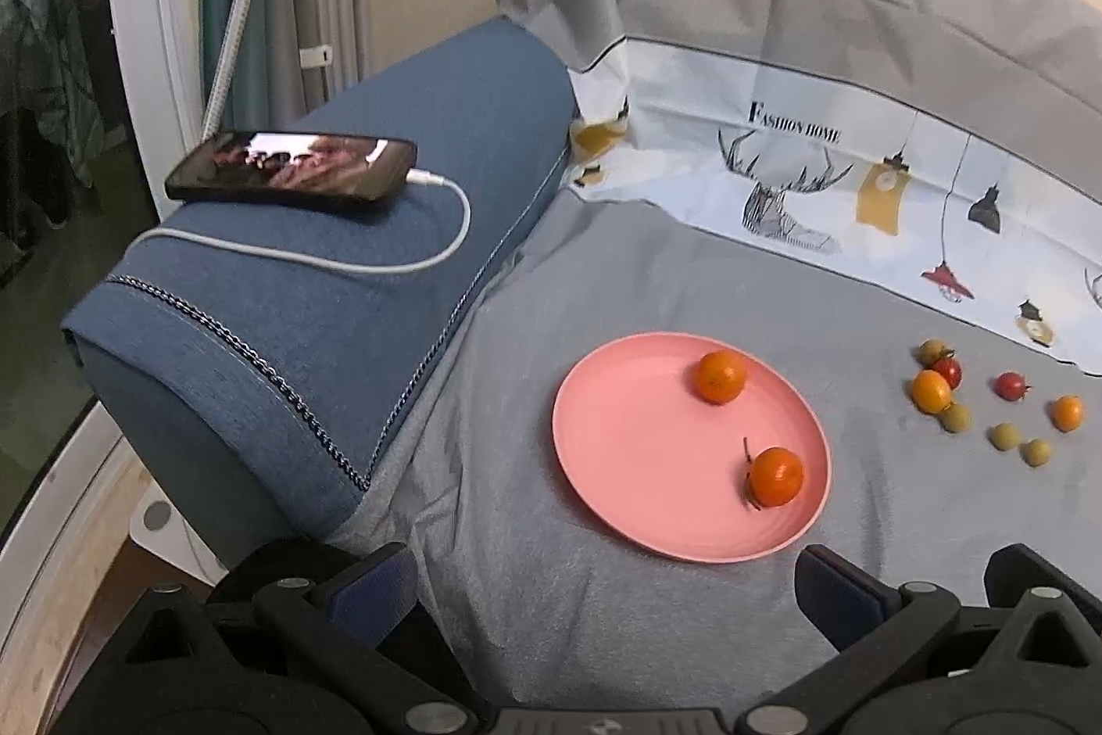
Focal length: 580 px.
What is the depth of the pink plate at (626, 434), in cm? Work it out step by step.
Physical size ≈ 19.5 cm
Edge pixels: (560, 386), (821, 511)
Apparent size = √((821 − 560)² + (511 − 386)²) = 289 px
Depth = focal length × physical size ÷ apparent size = 580 × 19.5 ÷ 289 = 39.1 cm
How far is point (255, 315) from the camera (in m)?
0.238
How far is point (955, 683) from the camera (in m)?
0.061
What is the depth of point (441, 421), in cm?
37.0
